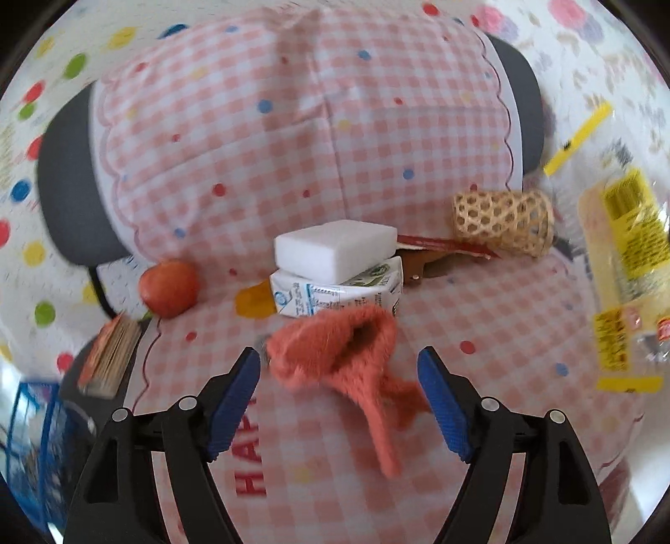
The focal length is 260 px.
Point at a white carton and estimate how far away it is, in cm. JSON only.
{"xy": [377, 286], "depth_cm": 18.6}
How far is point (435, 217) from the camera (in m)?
0.34
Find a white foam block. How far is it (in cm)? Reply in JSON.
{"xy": [333, 252], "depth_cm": 18.2}
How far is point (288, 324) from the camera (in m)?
0.23
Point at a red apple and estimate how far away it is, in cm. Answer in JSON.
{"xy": [168, 288], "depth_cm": 25.6}
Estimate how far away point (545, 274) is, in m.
0.26
